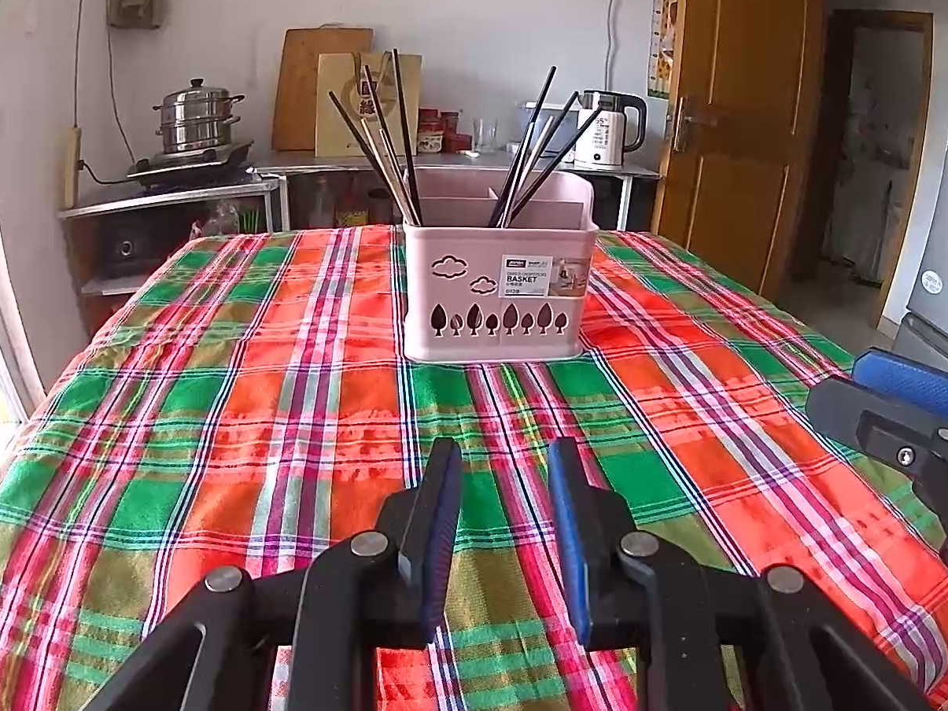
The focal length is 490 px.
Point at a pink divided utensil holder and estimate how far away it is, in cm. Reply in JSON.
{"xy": [490, 296], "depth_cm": 36.6}
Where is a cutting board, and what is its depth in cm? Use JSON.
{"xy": [293, 132], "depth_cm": 142.7}
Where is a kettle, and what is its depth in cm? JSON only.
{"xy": [603, 146], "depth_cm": 132.9}
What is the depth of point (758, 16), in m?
1.27
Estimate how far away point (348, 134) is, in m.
1.30
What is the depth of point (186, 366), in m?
0.33
